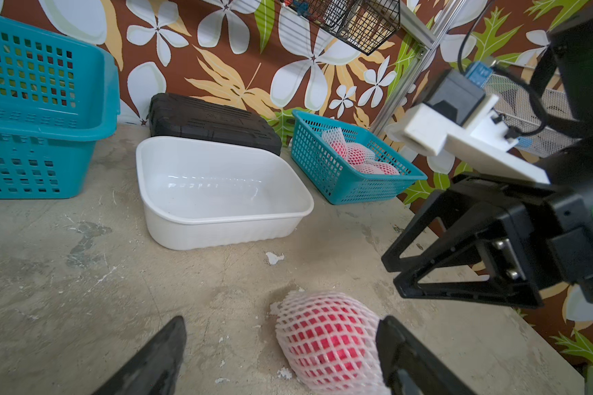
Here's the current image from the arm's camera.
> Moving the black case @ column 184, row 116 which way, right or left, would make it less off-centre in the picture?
Right.
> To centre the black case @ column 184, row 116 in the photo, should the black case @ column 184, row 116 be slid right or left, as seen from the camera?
Right.
